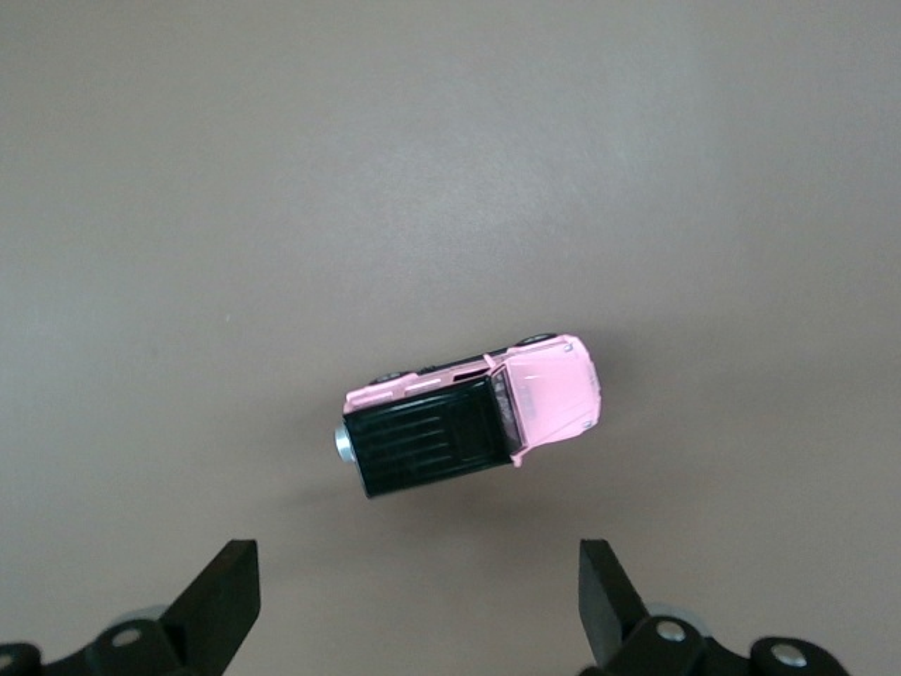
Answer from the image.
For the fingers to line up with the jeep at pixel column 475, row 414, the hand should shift 0.019 m right.
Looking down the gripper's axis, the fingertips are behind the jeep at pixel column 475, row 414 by 0.088 m.
